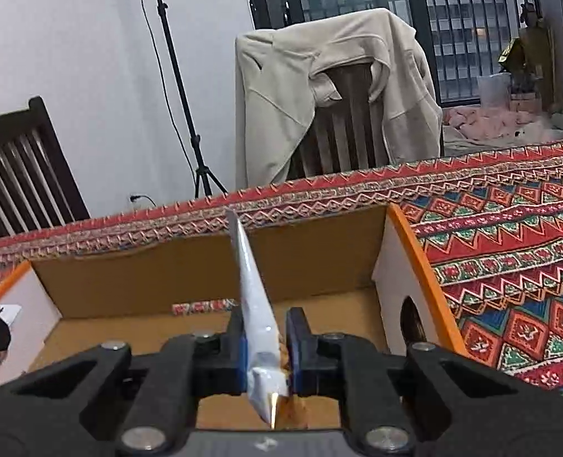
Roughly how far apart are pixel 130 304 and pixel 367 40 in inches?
34.92

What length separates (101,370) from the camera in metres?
0.075

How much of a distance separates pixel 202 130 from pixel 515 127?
2347 millimetres

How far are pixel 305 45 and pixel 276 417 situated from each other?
3.410 ft

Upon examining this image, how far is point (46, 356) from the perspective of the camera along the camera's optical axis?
1.034 feet

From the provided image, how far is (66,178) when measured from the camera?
42.53 inches

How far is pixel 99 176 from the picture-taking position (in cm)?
136.9

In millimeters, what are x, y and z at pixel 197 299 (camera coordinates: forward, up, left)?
(342, -60, 71)

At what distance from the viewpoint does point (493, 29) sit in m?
3.139

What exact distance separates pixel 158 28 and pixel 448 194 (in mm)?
1450

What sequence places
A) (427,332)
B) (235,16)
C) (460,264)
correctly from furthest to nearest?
(235,16) → (460,264) → (427,332)

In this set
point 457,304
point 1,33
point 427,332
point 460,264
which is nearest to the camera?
point 427,332

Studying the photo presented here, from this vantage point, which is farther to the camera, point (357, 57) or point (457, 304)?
point (357, 57)

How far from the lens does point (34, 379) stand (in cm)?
6.8

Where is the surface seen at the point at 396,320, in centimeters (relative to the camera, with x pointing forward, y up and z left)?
(25.4, -5.9, -7.4)

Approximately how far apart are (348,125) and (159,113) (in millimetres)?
1054

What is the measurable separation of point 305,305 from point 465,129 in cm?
301.5

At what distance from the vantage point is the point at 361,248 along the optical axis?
0.312 m

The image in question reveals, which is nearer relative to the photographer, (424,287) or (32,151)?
(424,287)

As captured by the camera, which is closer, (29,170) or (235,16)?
(29,170)

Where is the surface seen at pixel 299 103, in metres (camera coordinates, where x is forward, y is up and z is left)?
(1.041, 0.323, -0.047)

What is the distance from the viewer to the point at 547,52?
285.5cm

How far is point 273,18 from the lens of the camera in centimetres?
171.6
